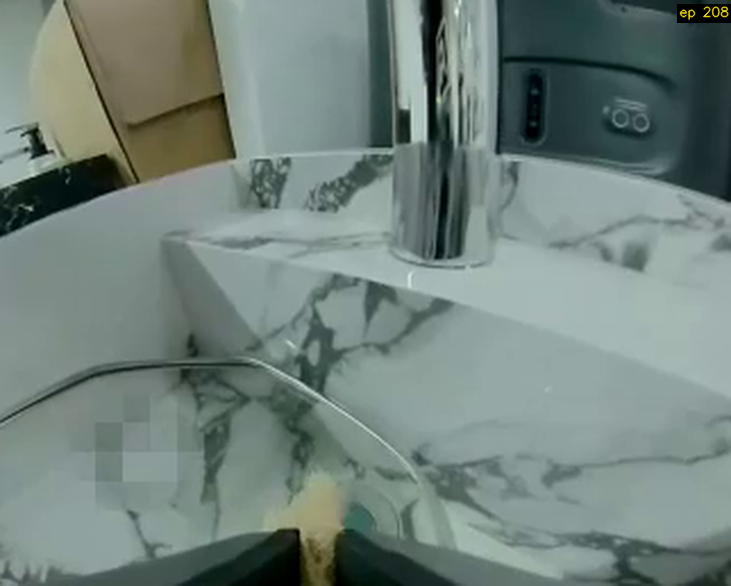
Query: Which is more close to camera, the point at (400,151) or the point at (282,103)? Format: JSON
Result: {"result": "point at (400,151)"}
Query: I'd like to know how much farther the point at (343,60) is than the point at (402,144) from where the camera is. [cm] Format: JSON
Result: {"result_cm": 55.9}
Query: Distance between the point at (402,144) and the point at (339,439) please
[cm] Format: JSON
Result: {"result_cm": 16.7}
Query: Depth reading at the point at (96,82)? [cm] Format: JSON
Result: {"result_cm": 43.2}
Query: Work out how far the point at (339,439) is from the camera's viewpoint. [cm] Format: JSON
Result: {"result_cm": 20.1}
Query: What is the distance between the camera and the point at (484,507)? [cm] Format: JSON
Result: {"result_cm": 14.9}
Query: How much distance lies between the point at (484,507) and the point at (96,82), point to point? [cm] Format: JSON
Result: {"result_cm": 72.7}
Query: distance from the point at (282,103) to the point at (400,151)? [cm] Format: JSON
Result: {"result_cm": 56.4}
